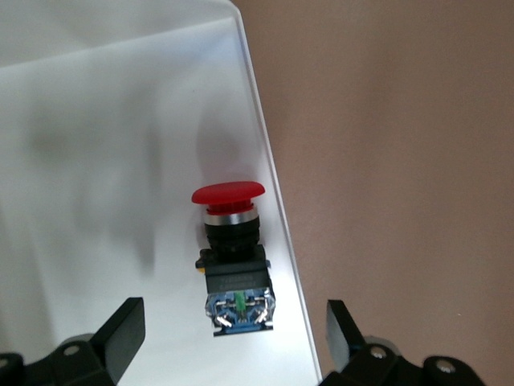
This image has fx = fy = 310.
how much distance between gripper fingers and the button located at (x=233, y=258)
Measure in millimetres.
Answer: 27 millimetres.
